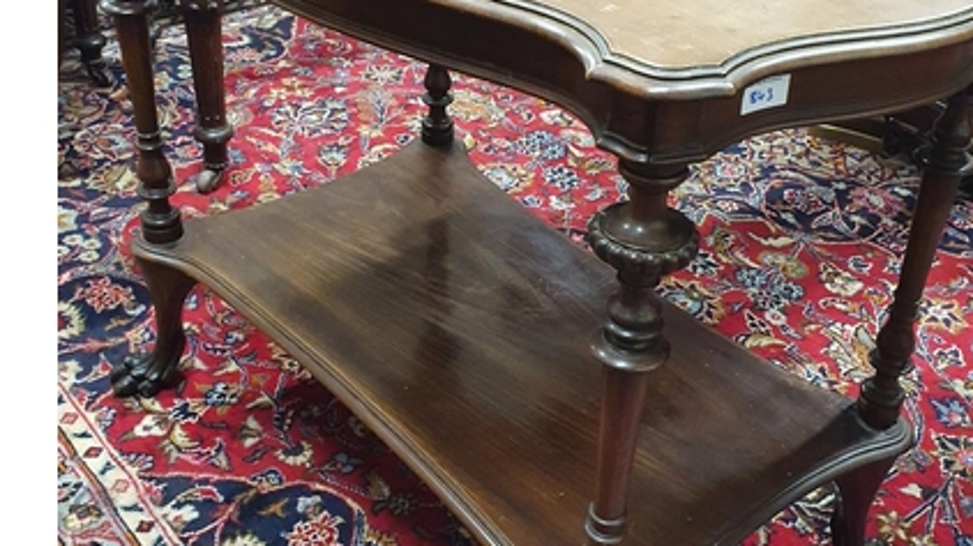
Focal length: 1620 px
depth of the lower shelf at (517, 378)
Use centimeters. 161.9cm, roughly.
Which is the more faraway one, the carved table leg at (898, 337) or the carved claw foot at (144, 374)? the carved claw foot
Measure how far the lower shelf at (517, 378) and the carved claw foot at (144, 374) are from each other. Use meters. It's about 0.469m.
